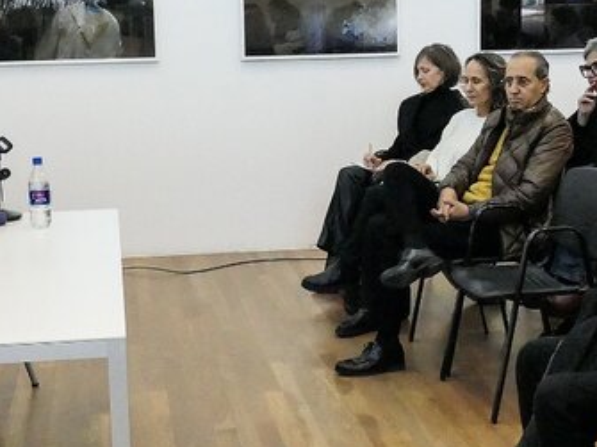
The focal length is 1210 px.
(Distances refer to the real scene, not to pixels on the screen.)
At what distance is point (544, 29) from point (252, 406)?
155 inches

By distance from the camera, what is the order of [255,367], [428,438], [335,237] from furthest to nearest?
[335,237], [255,367], [428,438]

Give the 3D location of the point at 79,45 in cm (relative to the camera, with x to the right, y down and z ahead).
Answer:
(-131, -106, 721)

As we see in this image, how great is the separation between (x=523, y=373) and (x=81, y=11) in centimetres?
438

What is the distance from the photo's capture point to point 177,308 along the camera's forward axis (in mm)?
6227

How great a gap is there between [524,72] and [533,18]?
2553 millimetres

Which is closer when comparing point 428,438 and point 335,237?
point 428,438

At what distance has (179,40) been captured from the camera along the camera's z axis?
24.0 ft

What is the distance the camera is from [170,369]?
518 centimetres

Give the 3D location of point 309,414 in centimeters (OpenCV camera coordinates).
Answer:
(4, 72, 457)

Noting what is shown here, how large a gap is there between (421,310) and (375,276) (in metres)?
1.02

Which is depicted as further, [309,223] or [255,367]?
[309,223]

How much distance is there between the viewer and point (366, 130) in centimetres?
759

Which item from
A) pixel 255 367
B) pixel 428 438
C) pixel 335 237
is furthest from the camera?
pixel 335 237

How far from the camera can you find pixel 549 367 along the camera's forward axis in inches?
137

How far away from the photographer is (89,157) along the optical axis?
7.35 m

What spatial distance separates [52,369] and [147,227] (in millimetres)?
2379

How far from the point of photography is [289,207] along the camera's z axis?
760 cm

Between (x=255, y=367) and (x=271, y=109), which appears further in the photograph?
(x=271, y=109)

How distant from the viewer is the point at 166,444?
4.27 meters

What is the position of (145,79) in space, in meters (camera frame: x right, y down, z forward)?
(-0.93, -0.87, 7.32)

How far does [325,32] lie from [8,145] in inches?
96.7

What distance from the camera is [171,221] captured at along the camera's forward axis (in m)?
7.51
